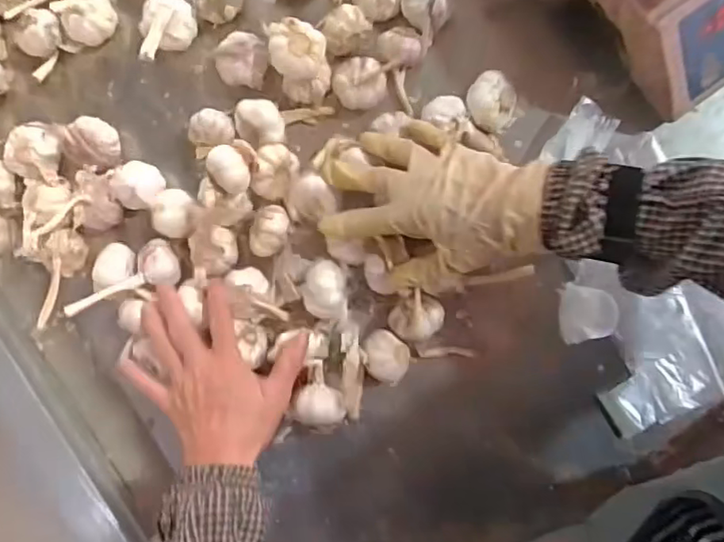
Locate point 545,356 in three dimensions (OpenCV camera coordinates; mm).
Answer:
(166, 77, 527)

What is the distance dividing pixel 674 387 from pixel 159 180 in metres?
0.495

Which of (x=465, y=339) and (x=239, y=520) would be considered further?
(x=465, y=339)

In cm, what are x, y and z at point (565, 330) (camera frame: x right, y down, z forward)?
(17.9, 5.2, 51.8)

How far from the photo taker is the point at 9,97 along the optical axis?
592 millimetres

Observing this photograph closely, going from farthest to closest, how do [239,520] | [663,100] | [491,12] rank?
[491,12], [663,100], [239,520]

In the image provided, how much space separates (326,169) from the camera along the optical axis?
51.5 cm

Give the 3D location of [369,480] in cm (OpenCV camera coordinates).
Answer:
(0.8, 19.6, 54.9)

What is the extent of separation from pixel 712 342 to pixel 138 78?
57.1 centimetres

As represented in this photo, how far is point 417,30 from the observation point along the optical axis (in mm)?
515

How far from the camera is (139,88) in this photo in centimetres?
56.8

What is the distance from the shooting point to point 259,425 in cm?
47.5

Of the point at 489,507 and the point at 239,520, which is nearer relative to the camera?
the point at 239,520

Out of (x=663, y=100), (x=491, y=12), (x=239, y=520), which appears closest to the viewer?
(x=239, y=520)

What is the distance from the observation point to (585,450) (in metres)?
0.518

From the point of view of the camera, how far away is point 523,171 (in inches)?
17.23

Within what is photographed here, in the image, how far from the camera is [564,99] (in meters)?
0.530

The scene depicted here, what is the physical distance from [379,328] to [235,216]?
6.47 inches

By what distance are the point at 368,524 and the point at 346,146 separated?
1.141ft

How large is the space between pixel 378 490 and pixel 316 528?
6.8cm

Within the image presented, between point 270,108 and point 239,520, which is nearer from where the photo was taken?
point 239,520

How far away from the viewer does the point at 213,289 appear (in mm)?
524

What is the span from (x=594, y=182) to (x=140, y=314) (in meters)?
0.384
